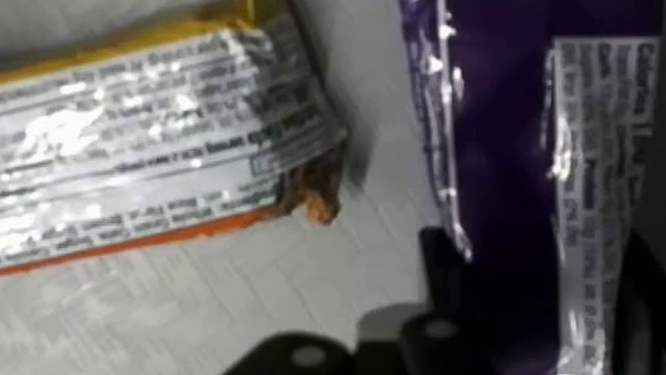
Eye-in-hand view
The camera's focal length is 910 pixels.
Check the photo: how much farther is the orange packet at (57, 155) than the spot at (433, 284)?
~1.0 inches.

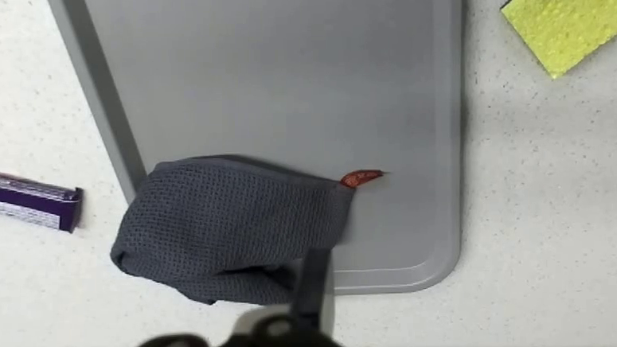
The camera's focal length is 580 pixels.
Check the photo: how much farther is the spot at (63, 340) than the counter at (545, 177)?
~7.6 inches.

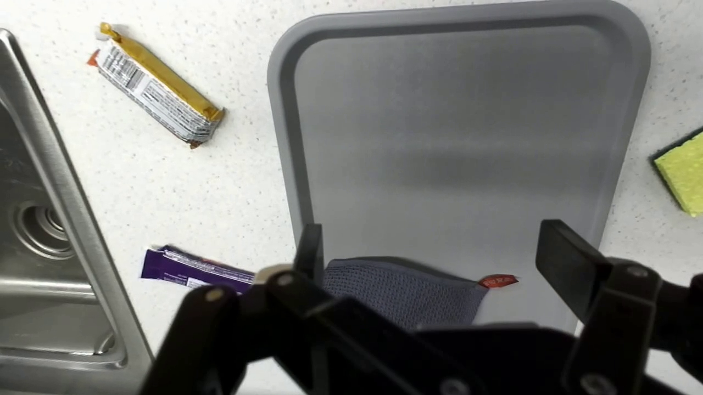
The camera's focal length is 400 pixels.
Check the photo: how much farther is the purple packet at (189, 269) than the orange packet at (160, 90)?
~4.5 inches.

